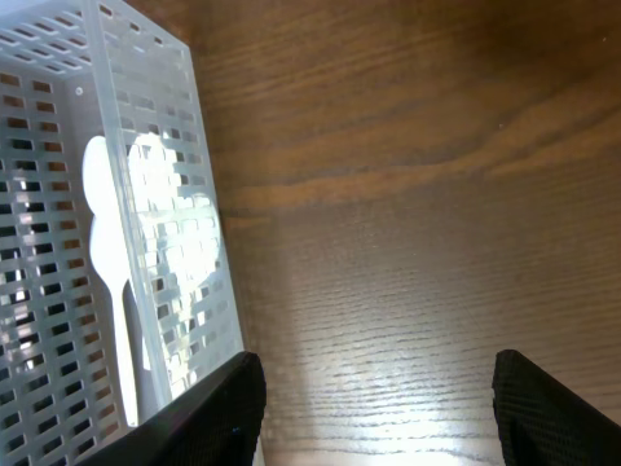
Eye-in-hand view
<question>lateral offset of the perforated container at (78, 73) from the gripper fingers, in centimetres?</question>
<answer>Left: 20.5 cm</answer>
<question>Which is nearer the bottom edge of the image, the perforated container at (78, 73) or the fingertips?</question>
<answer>The fingertips</answer>
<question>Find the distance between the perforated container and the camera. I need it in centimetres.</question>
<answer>28.8 cm</answer>
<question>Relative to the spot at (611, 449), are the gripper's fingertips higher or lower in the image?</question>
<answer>Higher</answer>
